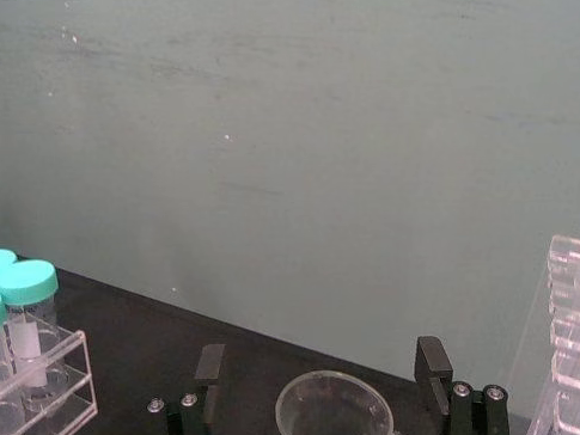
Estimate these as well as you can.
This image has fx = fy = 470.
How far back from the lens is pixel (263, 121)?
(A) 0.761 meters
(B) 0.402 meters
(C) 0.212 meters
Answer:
A
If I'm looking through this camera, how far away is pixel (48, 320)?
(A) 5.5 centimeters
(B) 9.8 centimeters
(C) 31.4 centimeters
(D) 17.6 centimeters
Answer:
C
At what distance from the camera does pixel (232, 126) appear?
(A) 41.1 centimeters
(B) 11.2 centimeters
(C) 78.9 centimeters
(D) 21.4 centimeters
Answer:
C
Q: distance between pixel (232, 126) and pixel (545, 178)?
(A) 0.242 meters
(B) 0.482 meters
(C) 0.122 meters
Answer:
B
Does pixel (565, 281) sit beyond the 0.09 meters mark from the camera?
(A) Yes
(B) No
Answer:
A
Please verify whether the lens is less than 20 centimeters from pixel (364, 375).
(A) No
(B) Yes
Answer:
A
